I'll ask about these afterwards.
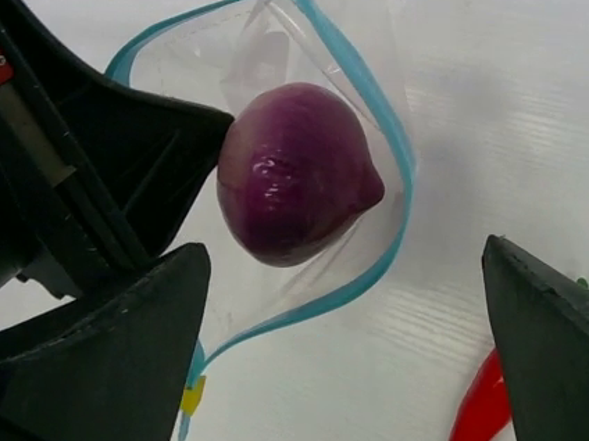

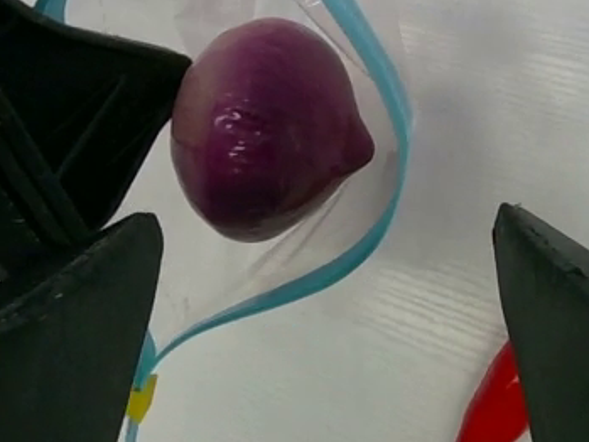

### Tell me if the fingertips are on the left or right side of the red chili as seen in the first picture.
left

